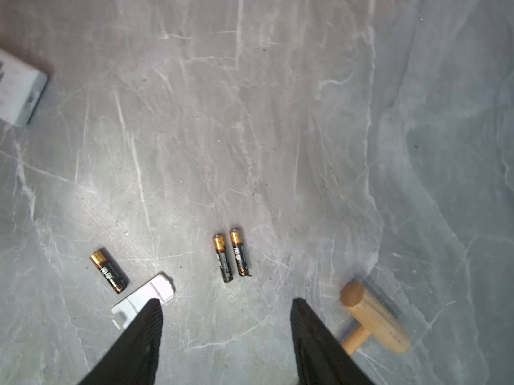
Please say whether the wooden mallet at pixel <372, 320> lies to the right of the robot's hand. yes
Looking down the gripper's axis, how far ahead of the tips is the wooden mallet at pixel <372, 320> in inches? Measured along the approach axis, the fingertips are short of the wooden mallet at pixel <372, 320> by 2.6 in.
